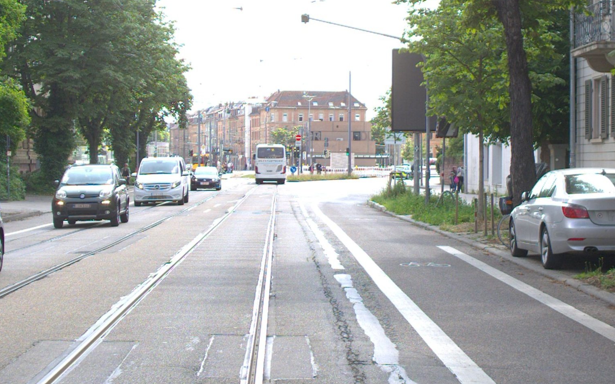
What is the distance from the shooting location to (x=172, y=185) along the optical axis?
177 ft

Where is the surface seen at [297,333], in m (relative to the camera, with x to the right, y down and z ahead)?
(-0.09, 1.28, 12.65)

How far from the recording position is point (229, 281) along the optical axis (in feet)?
59.2

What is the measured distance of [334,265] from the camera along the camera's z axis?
68.1 ft

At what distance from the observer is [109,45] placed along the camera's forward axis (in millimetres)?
68758

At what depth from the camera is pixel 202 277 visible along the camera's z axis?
18.7 m

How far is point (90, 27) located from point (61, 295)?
2112 inches

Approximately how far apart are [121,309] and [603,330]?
4.93 m

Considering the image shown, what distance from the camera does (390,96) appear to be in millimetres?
58774

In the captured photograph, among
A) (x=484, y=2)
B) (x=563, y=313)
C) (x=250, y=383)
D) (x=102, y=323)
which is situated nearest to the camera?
(x=250, y=383)

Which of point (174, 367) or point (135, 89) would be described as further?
point (135, 89)

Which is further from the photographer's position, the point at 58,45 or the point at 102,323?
the point at 58,45

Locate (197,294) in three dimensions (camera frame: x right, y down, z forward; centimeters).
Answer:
(-128, 118, 1624)

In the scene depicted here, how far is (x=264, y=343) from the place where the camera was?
1207cm

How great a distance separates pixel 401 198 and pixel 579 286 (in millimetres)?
38499

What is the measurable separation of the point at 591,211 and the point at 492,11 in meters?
8.94

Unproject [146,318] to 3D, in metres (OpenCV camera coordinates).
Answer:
(-1.56, 1.22, 13.46)

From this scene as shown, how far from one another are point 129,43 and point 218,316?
59.1 metres

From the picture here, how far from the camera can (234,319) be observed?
44.8ft

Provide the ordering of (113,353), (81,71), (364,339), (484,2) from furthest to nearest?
(81,71), (484,2), (364,339), (113,353)

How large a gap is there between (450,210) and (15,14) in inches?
665

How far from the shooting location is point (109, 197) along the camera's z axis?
3498 centimetres

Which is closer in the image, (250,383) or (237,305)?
(250,383)
